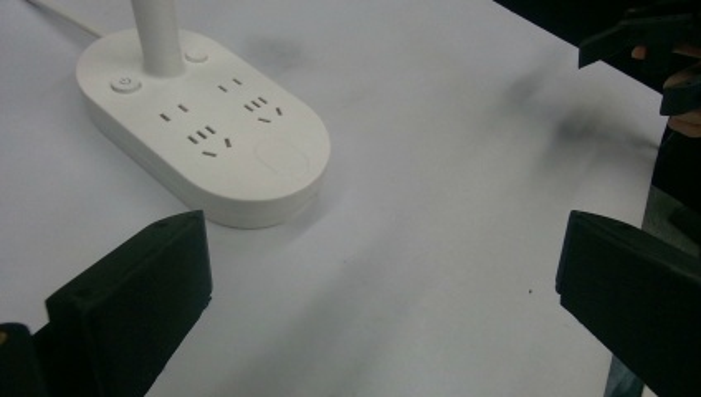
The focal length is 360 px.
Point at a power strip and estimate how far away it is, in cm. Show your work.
Location: (217, 131)
Edge pixels: (91, 45), (310, 199)
Span in the image = sqrt((310 - 91)^2 + (199 - 45)^2) = 268 px
True span ≈ 17.6 cm
Depth = focal length * true span / span in the image = 360 * 17.6 / 268 = 23.6 cm
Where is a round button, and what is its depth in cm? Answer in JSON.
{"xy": [124, 85], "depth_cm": 21.6}
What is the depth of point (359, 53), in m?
0.36
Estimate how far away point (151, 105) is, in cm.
21.5
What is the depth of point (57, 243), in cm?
18.6
